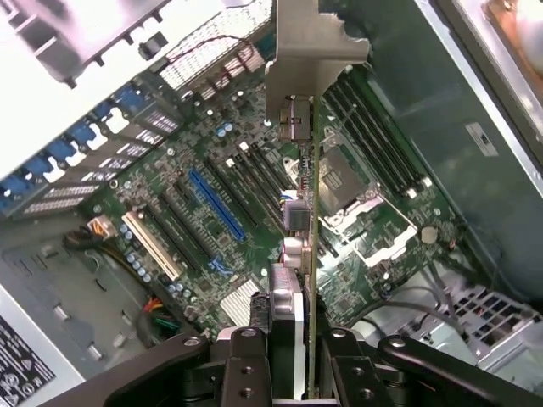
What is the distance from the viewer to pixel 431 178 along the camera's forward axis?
0.368 meters

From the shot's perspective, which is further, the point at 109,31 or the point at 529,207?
the point at 109,31

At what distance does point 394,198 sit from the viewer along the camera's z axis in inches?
14.48

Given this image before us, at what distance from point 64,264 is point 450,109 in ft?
1.120

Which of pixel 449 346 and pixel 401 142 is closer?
pixel 449 346

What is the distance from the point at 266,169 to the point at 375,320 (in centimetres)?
21.8

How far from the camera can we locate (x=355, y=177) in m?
0.363

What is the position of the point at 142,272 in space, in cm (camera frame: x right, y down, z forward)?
(-13.8, 7.0, 35.7)

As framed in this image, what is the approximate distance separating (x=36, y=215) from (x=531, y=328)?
1.497ft

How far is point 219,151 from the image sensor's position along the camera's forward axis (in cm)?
35.7

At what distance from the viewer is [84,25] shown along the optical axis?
35.4cm

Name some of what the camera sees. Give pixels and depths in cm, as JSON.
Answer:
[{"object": "gpu", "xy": [303, 216], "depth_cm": 13.4}, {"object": "motherboard", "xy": [255, 161], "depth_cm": 35.8}]

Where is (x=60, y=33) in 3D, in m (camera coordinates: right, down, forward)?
(-0.223, -0.185, 0.350)

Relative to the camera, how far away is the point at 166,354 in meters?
0.094

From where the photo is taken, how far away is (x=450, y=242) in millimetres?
373

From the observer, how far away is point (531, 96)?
0.384m

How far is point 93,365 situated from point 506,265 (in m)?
0.398

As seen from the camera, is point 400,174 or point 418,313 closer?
point 400,174
